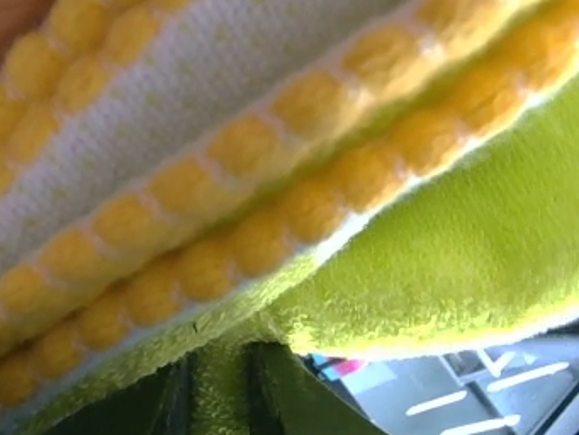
what depth is point 304,36 at
Give it in mm. About 71 millimeters
Work out which of point 325,271 and point 247,213 is closer to the camera. Point 247,213
Please tell me whether point 106,19 or point 182,420 is farther from the camera. Point 182,420
I need to know if point 191,119 is closer than 200 millimeters to the camera. Yes
Point 430,320 closer than 300 millimeters to the lens? Yes
What's the spatial distance between point 182,420 and point 430,320, in mm? About 44 millimeters
What is the true 3D distance from point 191,119 to point 106,19, in mm? About 14 millimeters
